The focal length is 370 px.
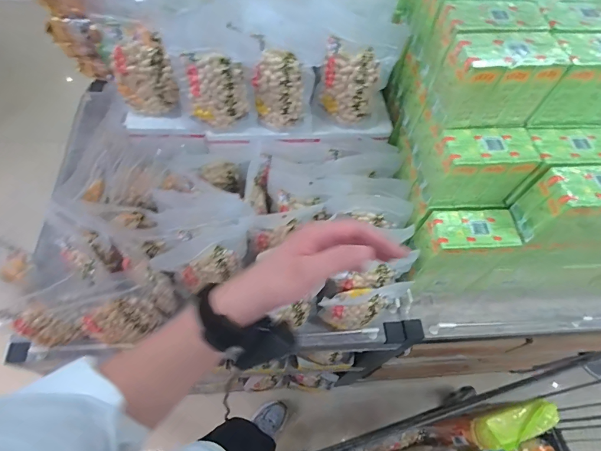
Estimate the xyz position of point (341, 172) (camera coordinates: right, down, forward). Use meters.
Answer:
(0.087, -0.114, 0.778)

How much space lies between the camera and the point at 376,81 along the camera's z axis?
708mm

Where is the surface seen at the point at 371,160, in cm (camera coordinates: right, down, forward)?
(15.2, -14.0, 78.7)

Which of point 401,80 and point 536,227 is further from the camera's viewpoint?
point 401,80

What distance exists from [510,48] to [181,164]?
0.626 m

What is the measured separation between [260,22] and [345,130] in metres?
0.272

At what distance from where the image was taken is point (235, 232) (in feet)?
2.260

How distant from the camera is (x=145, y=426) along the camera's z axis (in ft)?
1.203

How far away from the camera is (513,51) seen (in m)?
0.530

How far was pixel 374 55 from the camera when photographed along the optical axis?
68.3 centimetres

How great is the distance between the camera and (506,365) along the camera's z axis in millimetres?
1408

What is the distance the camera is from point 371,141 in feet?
2.610

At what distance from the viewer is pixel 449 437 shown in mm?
933

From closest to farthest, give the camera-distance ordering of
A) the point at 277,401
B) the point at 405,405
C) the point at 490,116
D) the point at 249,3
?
the point at 490,116
the point at 249,3
the point at 277,401
the point at 405,405

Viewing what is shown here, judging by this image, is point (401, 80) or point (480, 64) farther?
point (401, 80)

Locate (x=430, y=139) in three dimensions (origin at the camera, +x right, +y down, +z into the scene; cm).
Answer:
(23.6, -15.8, 66.7)

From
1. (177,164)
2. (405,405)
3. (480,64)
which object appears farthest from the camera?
(405,405)

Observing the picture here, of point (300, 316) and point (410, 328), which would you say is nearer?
point (300, 316)

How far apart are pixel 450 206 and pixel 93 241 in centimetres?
67.3

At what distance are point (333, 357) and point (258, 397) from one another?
24.98 inches

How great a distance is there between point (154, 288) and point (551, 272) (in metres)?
0.818

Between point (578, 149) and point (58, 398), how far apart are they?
78.2 cm

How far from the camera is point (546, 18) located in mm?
590
